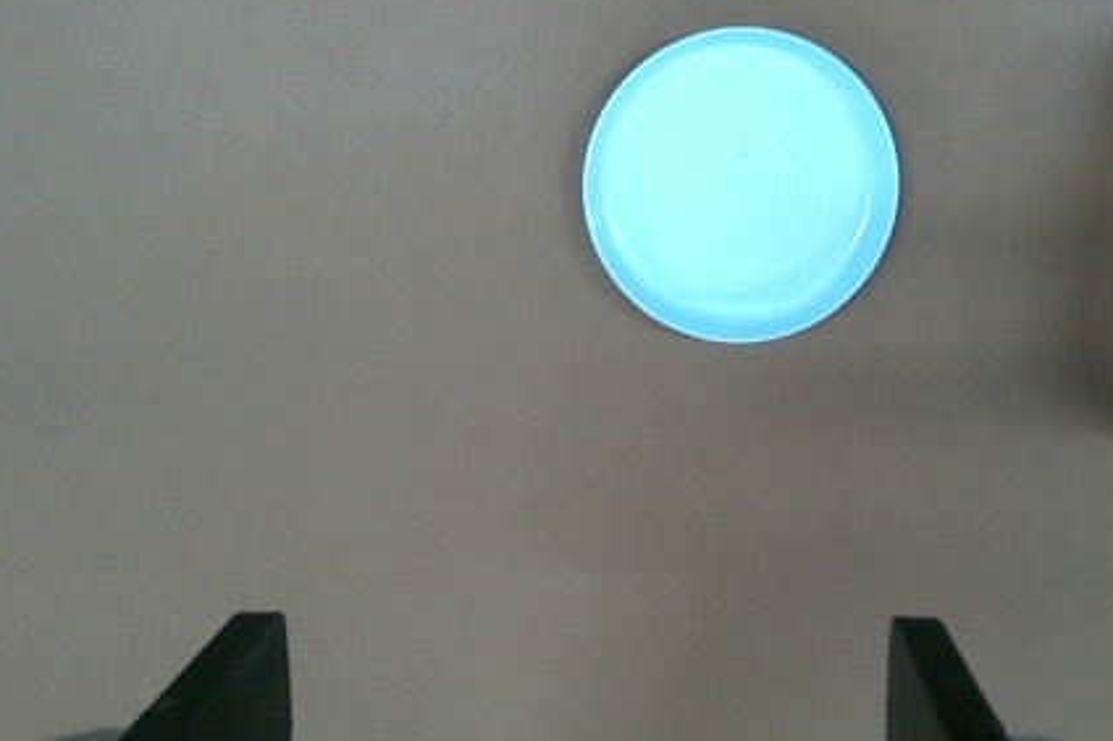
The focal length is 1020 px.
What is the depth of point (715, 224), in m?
0.620
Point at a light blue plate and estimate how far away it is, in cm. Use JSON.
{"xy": [738, 161], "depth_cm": 61.3}
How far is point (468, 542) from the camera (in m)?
0.662
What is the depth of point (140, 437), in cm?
65.3
